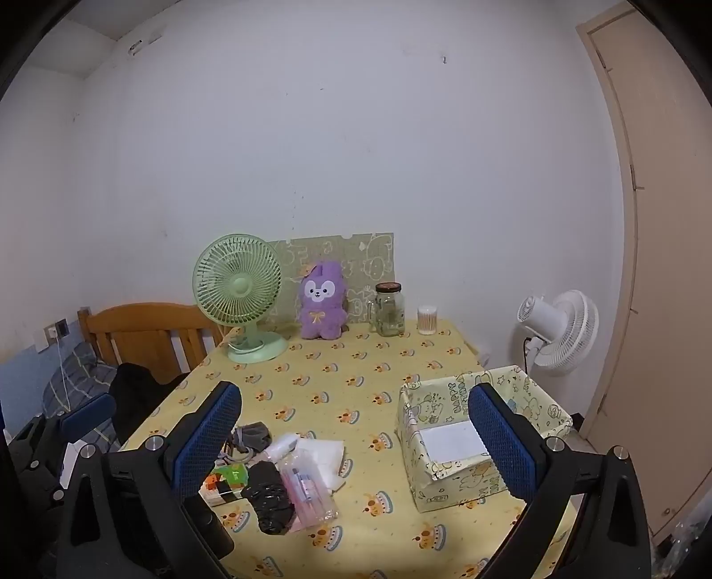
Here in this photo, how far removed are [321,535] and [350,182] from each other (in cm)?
82.7

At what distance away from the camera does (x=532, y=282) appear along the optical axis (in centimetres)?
83.2

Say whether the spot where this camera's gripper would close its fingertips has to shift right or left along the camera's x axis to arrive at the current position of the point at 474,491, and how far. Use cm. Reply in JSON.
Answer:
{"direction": "right", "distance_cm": 13.3}

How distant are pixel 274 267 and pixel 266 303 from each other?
89 mm

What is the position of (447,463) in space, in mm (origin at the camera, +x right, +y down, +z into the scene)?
(91, 151, 223)

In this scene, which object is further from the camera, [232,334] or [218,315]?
[232,334]

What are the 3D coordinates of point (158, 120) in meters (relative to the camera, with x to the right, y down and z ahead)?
(-0.755, -0.720, 0.663)

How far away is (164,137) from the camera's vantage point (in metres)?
0.69

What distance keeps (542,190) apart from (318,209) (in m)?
0.78

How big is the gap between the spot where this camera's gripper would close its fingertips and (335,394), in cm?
41.9

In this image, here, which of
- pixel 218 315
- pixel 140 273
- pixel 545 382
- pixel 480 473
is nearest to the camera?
pixel 480 473

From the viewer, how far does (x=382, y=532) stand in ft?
0.77

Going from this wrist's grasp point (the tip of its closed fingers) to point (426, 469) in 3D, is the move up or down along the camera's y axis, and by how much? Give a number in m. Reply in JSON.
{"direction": "down", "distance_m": 0.119}

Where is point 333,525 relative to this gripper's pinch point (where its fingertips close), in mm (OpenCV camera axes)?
(-25, 221, 119)

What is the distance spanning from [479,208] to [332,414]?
0.74 m

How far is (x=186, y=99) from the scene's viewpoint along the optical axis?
0.65 m

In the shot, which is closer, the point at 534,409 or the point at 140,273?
the point at 534,409

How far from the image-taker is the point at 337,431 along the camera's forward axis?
1.370 feet

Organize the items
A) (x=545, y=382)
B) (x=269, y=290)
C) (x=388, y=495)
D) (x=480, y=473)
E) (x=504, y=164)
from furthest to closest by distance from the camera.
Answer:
1. (x=545, y=382)
2. (x=504, y=164)
3. (x=269, y=290)
4. (x=388, y=495)
5. (x=480, y=473)

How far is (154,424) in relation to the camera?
0.41 meters

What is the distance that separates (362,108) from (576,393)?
152.6cm

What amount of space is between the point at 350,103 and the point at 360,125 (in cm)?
8.5

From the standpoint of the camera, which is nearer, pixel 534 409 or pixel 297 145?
pixel 534 409

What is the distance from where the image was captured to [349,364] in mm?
633

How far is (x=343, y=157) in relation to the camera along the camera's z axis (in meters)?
0.74

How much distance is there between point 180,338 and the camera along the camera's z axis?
35.27 inches

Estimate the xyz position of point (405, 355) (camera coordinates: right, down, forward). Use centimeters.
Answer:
(12.5, 11.8, 65.4)
